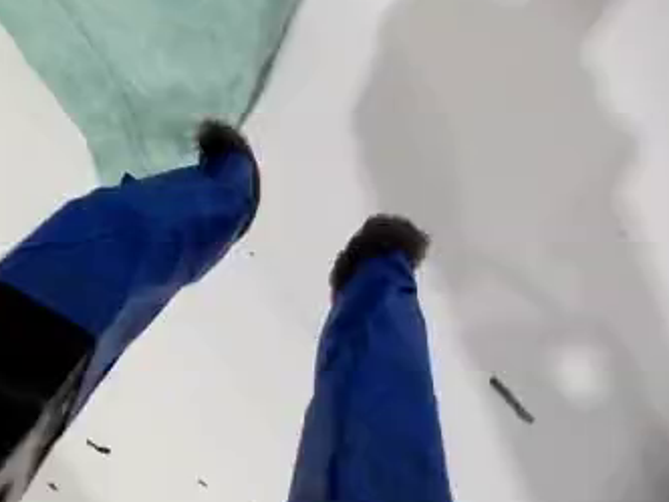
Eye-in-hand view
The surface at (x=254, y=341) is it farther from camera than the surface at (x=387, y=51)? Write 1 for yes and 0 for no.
1
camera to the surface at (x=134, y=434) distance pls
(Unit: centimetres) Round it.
34 centimetres
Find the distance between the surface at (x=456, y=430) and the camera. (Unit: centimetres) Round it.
28 centimetres
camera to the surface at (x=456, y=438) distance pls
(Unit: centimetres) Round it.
28 centimetres
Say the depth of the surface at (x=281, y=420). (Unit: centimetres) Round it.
31 centimetres
